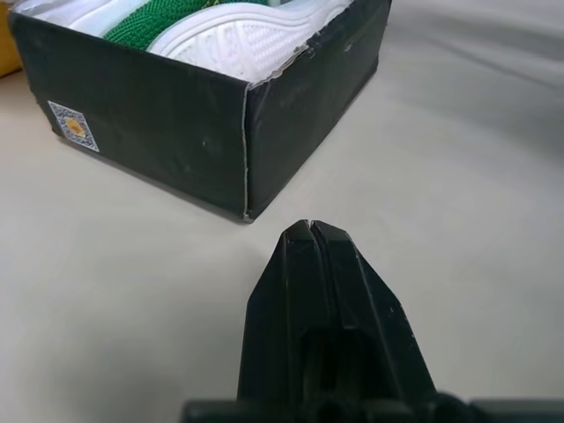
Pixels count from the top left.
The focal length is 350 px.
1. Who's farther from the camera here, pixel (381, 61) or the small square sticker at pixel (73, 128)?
pixel (381, 61)
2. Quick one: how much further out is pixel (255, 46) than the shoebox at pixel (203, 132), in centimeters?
3.2
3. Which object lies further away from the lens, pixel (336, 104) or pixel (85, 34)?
pixel (336, 104)
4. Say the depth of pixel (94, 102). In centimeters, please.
14.7
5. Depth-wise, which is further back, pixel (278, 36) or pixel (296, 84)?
pixel (278, 36)
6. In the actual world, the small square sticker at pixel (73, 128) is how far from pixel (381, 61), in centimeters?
21.4
